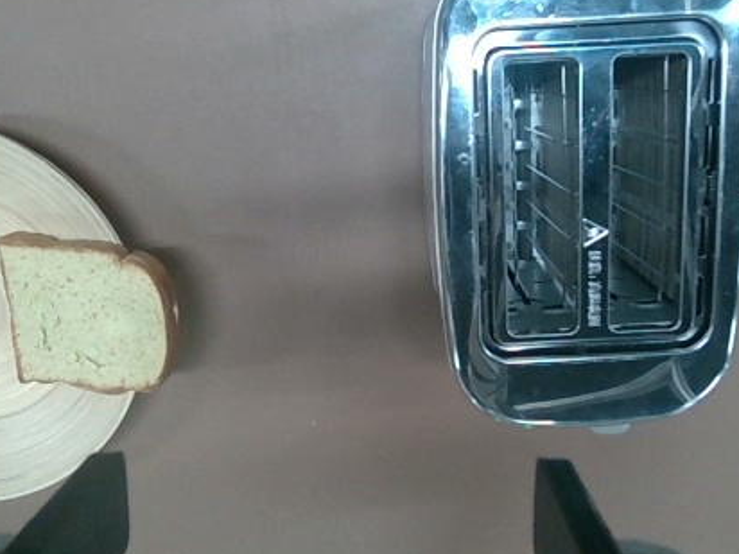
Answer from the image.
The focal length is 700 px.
How should I move, left or right, to get my gripper in line with the bread? Answer in a sentence.
To reach the bread, the hand has to go left.
Should you shift left or right to be lined up with the toaster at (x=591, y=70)? Tell me briefly.
Measured against the claw, the toaster lies right.
Need depth of the bread from the camera. Use meters. Tell me briefly.
The bread lies at roughly 0.500 metres from the camera.
How far forward along the gripper's axis does the toaster sit relative to the gripper's fingertips (meters)? Answer in a sentence.
Along where the gripper points, the separation between its tips and the toaster is 0.182 metres.
How much higher or lower than the tool line is the toaster, as seen by the wrist camera (meters)? Answer in a sentence.
The gripper's vertical error to the toaster, expressed in its own frame, is 0.112 metres up.
